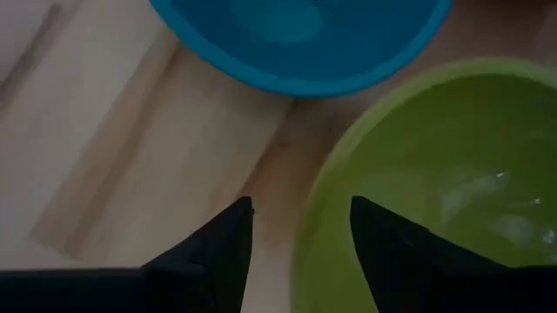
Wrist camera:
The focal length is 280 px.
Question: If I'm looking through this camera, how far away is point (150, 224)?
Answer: 17.7 centimeters

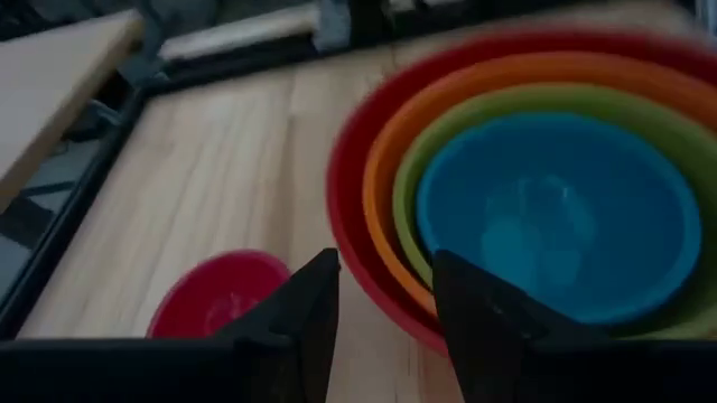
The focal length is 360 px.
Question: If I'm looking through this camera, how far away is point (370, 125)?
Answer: 26.0 centimeters

